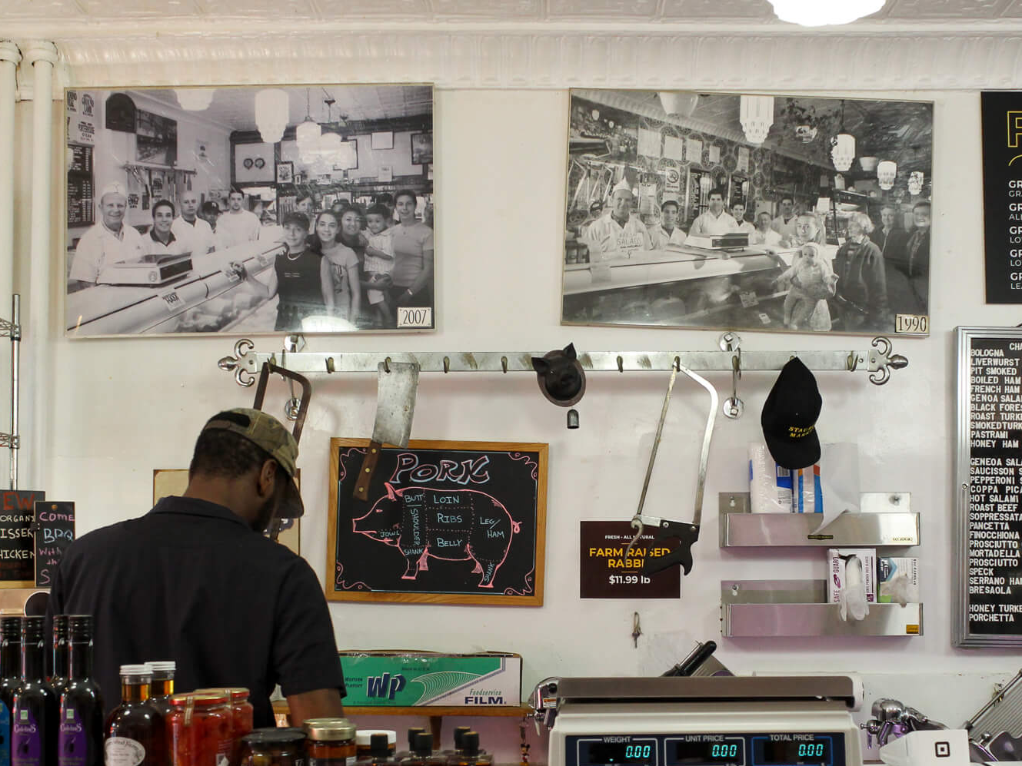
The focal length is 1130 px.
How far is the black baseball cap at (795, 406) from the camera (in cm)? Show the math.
Edges: (792, 357), (789, 469)
Actual span ≈ 38.0 cm
Span in pixels = √((792 - 789)² + (469 - 357)²) = 112 px
Distance = focal length · actual span / span in pixels = 1130 · 38.0 / 112 = 383.4 cm
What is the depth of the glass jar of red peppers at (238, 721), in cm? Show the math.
Edges: (199, 689), (237, 755)
Actual span ≈ 10.8 cm
Span in pixels = √((237 - 199)² + (755 - 689)²) = 76 px
Distance = focal length · actual span / span in pixels = 1130 · 10.8 / 76 = 160.6 cm
